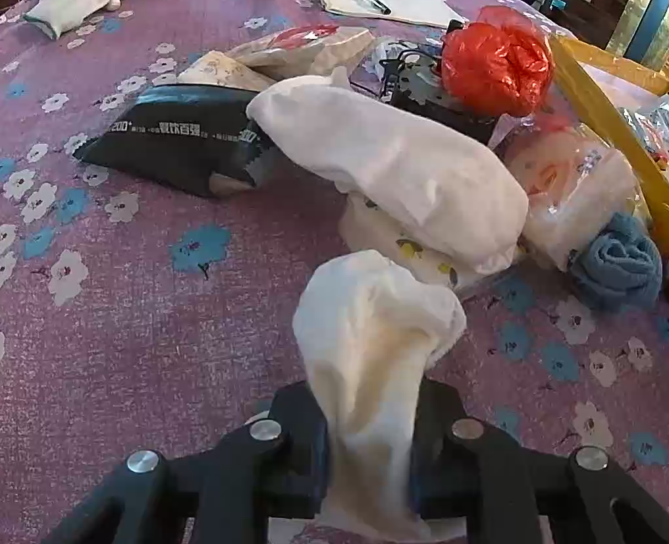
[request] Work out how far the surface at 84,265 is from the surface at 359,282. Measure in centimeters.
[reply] 13.0 cm
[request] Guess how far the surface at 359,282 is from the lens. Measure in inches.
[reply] It's roughly 4.0 in from the lens.
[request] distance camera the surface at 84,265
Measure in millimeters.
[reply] About 157 mm.
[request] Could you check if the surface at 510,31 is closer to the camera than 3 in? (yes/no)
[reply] no
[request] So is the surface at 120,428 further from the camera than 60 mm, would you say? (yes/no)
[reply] yes
